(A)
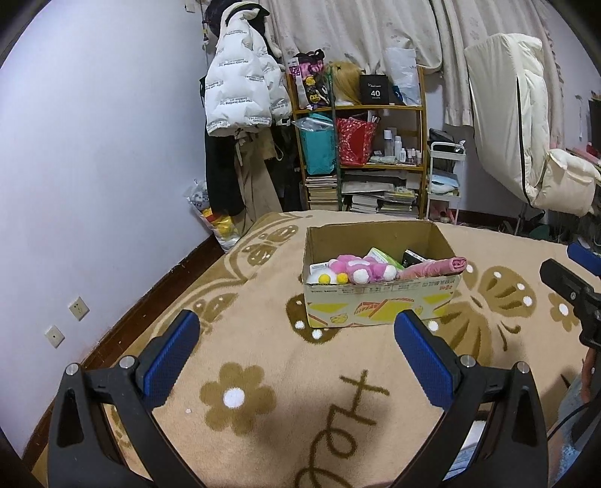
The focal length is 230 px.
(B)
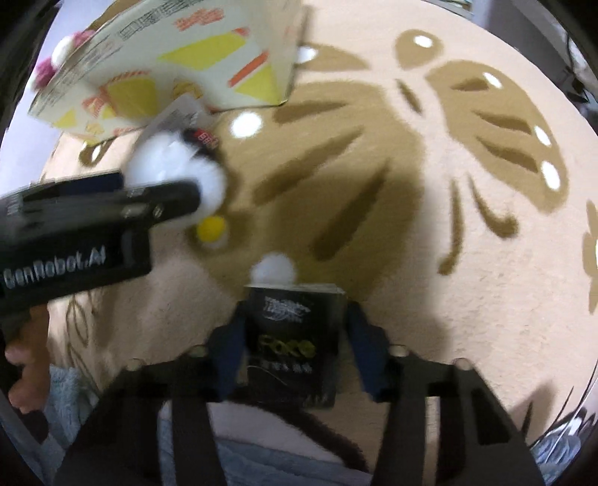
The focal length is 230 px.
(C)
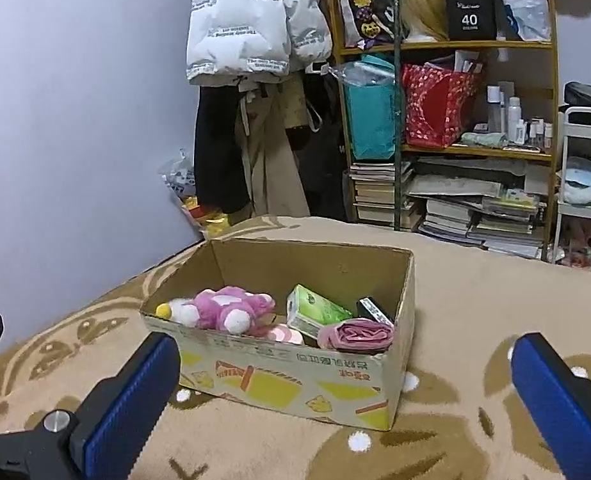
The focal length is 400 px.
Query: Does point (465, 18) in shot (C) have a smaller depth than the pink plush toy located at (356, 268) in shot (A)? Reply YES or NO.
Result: NO
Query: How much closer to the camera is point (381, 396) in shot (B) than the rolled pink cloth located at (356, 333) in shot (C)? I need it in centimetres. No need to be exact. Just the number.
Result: 21
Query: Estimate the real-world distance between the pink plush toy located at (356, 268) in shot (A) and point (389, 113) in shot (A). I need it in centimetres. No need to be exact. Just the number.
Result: 129
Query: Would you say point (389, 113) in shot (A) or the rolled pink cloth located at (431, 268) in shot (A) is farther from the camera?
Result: point (389, 113) in shot (A)
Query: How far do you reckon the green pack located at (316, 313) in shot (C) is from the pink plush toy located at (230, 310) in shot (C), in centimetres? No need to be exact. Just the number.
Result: 10
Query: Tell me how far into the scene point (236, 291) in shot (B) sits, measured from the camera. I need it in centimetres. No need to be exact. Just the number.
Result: 12
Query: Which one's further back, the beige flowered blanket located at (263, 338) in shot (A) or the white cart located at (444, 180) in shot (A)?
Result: white cart
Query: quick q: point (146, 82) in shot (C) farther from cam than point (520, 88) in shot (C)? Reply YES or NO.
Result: YES
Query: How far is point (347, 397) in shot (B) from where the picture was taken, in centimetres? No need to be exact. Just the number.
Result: 11
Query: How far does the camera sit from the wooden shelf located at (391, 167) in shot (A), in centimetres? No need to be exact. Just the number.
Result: 109
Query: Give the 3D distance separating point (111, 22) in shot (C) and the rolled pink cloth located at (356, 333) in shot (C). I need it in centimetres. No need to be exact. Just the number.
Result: 140
